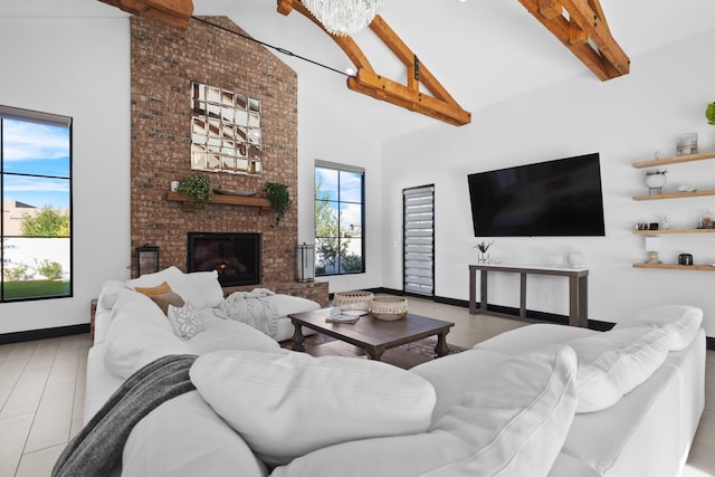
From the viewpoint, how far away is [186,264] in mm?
5117

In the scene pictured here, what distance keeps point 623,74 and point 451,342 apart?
3.71m

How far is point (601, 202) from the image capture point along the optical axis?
170 inches

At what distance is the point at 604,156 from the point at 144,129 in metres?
5.93

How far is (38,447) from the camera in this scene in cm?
203

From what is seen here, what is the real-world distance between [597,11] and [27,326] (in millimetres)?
6938

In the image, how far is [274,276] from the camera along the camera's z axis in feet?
19.5

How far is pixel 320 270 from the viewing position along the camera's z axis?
266 inches

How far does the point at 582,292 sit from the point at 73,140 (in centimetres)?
653

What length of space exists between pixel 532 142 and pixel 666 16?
1823 mm

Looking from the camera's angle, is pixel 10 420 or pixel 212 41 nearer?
pixel 10 420

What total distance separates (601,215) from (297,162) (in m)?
4.62

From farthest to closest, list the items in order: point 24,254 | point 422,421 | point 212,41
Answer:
point 24,254 > point 212,41 > point 422,421

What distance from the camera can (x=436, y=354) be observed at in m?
3.36

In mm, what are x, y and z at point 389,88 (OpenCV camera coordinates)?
(435, -2045, 4895)

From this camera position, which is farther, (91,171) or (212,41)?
(212,41)

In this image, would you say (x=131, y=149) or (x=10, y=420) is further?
(x=131, y=149)

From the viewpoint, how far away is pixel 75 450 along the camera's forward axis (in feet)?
3.16

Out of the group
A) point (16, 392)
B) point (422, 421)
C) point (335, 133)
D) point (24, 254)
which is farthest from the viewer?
point (24, 254)

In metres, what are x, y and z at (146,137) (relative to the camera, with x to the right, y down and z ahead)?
(-2.84, -1.36, 4.84)

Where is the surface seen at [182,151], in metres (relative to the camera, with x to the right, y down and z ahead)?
(-2.51, -1.25, 5.14)

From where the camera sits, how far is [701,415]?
7.25ft

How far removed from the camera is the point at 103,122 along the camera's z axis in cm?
453
